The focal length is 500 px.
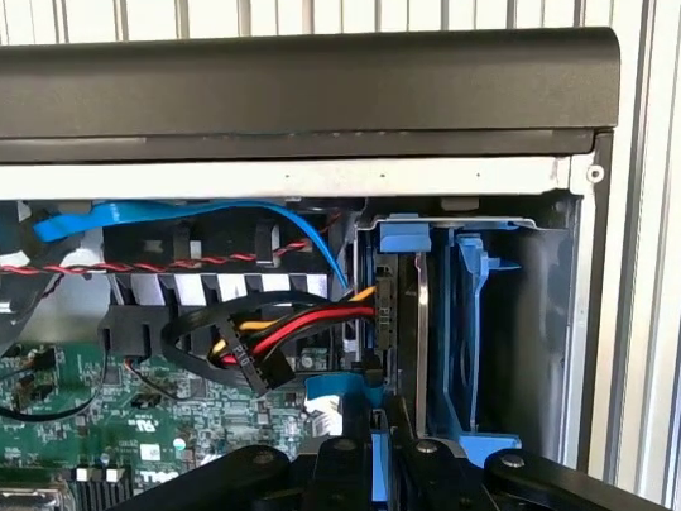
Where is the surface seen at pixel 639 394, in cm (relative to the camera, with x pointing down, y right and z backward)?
(9.3, 20.1, -32.9)

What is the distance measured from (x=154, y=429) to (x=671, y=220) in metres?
0.363

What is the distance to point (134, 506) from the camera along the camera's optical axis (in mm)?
82

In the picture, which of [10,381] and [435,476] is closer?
[435,476]

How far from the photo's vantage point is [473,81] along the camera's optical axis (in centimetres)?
14.3

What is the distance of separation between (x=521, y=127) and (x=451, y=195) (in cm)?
2.7

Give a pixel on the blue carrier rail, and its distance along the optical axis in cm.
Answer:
[473,329], 19.3 cm

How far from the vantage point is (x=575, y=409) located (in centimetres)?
15.6

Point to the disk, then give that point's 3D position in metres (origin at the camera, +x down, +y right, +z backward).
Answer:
[396, 343], at (0.031, 0.020, -0.174)

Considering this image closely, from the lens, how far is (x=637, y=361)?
327mm

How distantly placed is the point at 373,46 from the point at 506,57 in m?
0.038

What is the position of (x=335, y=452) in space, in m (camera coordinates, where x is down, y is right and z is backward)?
(0.040, -0.001, -0.101)

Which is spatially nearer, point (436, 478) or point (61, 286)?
point (436, 478)

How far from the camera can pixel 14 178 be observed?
15.6cm

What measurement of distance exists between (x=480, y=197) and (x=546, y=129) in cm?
2.8

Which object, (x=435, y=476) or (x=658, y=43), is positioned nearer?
(x=435, y=476)

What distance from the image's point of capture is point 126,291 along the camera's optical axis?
23.5 centimetres

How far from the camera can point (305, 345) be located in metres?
0.313

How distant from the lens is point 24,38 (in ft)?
1.056
